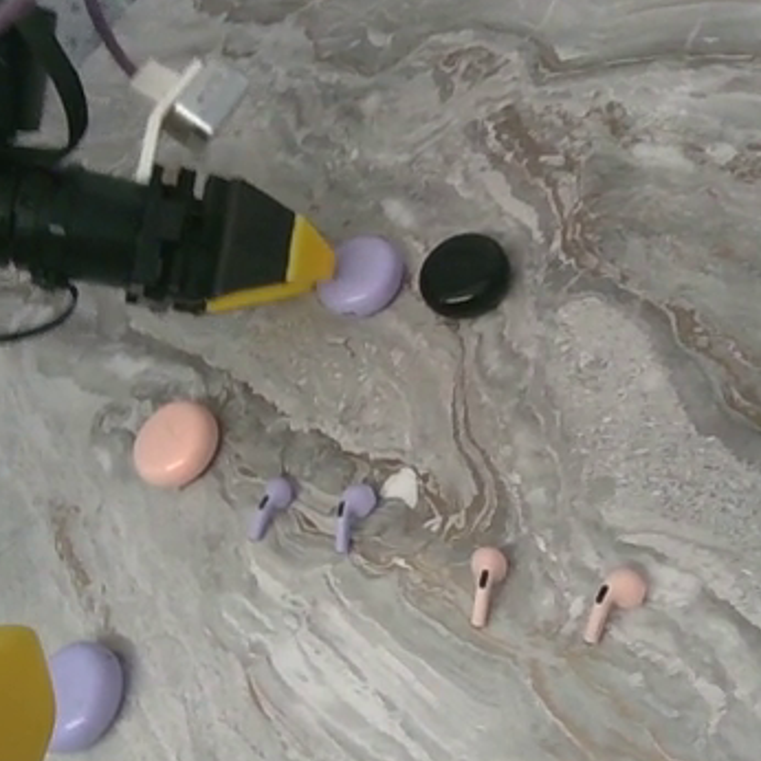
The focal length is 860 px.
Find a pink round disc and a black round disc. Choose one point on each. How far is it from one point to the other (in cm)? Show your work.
Pink round disc: pixel (177, 443), depth ~ 45.6 cm
Black round disc: pixel (465, 278), depth ~ 43.9 cm
Gap in the image plane ~ 17.6 cm
Depth gap = 45.6 - 43.9 = 1.7 cm
Straight-line distance = sqrt(gap in the image plane**2 + depth gap**2) = sqrt(17.6**2 + 1.7**2) = 17.7 cm
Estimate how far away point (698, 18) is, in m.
0.503
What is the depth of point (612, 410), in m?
0.388
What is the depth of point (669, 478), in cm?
36.0
